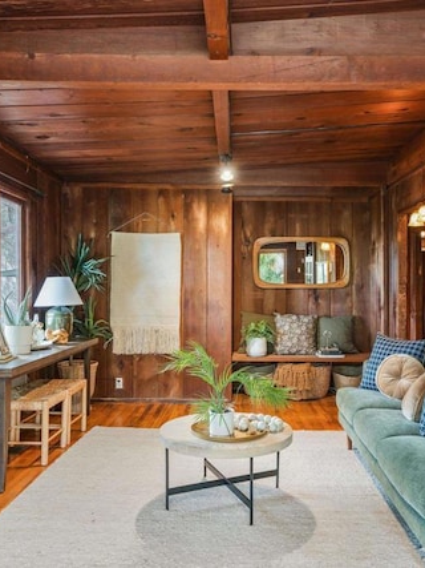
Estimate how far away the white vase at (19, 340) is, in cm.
374.8
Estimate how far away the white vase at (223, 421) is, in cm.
273.4
